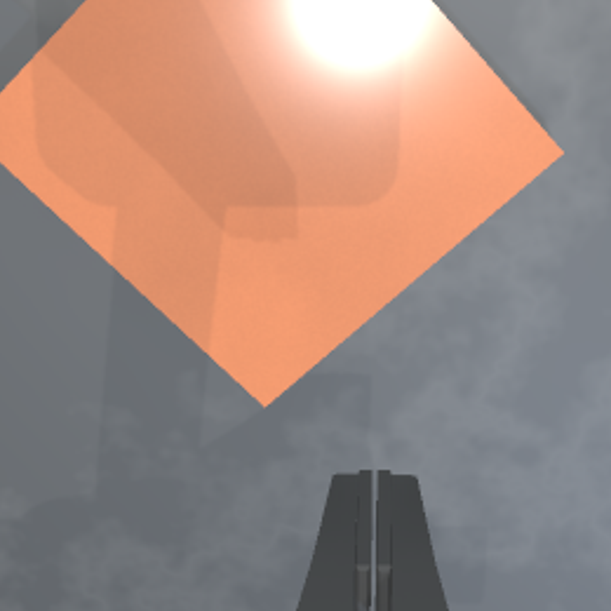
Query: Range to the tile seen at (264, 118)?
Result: Looks like 14 cm.
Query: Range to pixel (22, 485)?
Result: Looks like 19 cm.
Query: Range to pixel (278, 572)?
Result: Looks like 19 cm.
